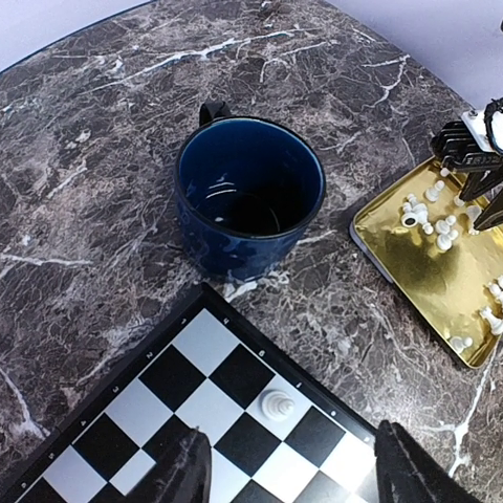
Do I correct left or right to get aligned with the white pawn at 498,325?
right

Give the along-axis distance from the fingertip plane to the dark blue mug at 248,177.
20.4 centimeters

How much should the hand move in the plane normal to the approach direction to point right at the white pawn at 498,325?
right: 19.2 centimeters and down: 9.1 centimeters

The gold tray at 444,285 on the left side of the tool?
no

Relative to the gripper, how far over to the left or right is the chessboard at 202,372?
left: 5.5 centimeters

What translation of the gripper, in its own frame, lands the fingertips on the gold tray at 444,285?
right: 14.2 centimeters, down: 6.5 centimeters and forward: 20.6 centimeters

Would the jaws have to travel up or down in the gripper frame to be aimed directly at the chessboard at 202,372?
down

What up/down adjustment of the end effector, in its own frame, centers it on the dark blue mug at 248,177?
up: 3.0 centimeters

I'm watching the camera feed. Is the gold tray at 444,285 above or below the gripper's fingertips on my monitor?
above

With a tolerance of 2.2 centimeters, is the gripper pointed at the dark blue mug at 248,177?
no

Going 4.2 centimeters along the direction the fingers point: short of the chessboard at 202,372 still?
yes

